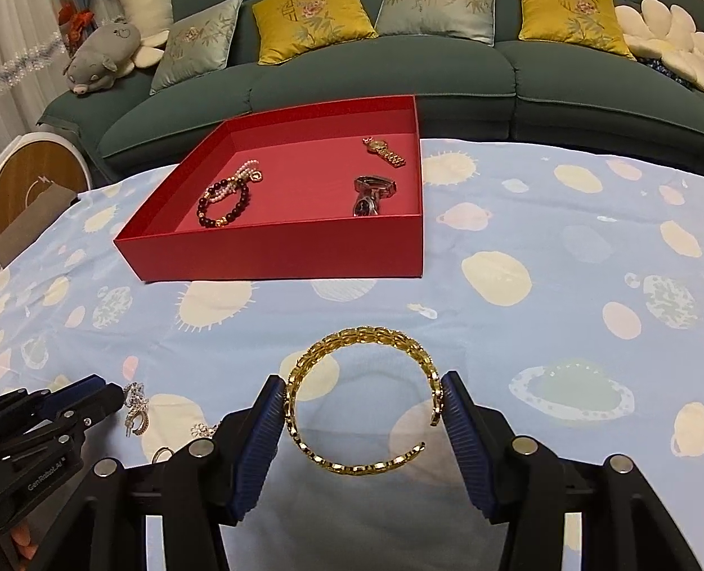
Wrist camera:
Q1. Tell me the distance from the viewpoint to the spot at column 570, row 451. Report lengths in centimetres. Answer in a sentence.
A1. The camera is 12.8 cm from the spot at column 570, row 451.

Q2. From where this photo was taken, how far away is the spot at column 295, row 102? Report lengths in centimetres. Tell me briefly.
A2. Maybe 81.3 cm.

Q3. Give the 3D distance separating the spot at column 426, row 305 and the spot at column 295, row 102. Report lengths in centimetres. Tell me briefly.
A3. Roughly 80.8 cm.

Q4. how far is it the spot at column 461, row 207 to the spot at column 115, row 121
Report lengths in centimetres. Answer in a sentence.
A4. It's about 143.4 cm.

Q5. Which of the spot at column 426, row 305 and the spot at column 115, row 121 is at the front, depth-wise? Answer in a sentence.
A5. The spot at column 426, row 305 sits closer.

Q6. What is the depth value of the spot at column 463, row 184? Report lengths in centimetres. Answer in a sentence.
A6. Its depth is about 28.5 cm.

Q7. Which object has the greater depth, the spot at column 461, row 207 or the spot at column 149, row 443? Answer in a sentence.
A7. I'd go with the spot at column 461, row 207.

